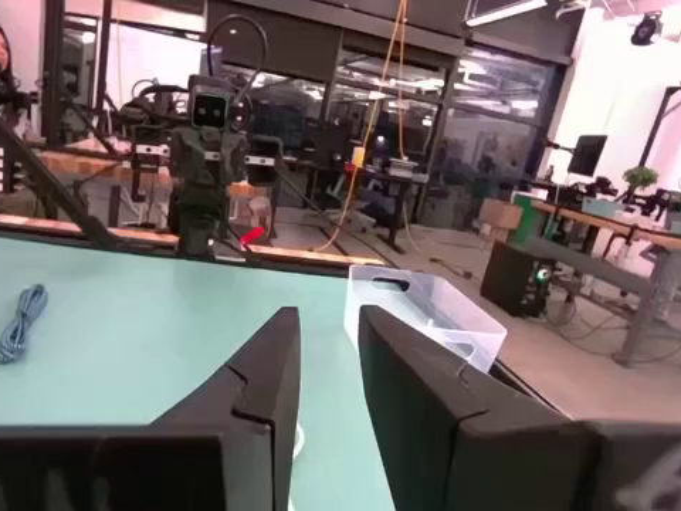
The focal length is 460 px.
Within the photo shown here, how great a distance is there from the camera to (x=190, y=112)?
21.26 inches

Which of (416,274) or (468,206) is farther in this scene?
(468,206)

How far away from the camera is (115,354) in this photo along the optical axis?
42.5 centimetres

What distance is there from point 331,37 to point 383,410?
15.379ft

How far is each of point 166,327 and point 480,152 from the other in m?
5.133

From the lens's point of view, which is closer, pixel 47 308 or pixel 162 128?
pixel 47 308

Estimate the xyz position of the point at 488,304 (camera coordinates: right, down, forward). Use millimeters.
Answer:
(1082, 359, 3509)

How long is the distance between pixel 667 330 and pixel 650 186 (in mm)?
1031

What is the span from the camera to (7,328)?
0.407m

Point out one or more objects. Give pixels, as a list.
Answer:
- teal cable [19,325]

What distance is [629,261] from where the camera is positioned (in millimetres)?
3275

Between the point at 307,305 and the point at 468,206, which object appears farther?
the point at 468,206

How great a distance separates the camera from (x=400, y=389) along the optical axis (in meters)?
0.081

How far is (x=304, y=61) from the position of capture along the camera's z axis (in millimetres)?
4257

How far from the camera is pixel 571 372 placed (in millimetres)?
2642

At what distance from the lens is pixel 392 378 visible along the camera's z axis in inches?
3.33

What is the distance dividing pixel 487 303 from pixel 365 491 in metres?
3.372

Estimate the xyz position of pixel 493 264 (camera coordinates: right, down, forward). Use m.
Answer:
(1.162, 0.069, 3.662)
